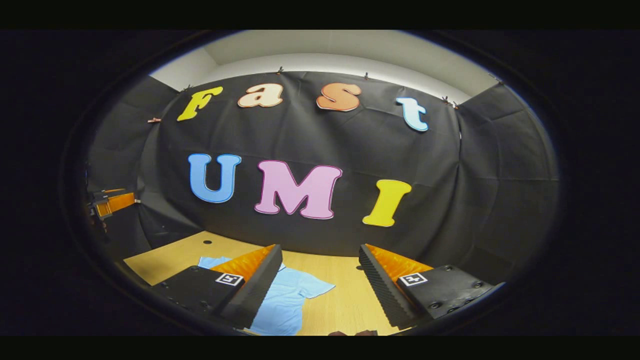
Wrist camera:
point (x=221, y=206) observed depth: 26 in.
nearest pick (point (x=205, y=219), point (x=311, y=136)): Point (x=311, y=136).
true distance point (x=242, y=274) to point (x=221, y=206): 29 in.
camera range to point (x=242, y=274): 3 in.
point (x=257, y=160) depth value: 23 in.
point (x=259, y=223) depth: 27 in.
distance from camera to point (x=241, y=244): 30 in.
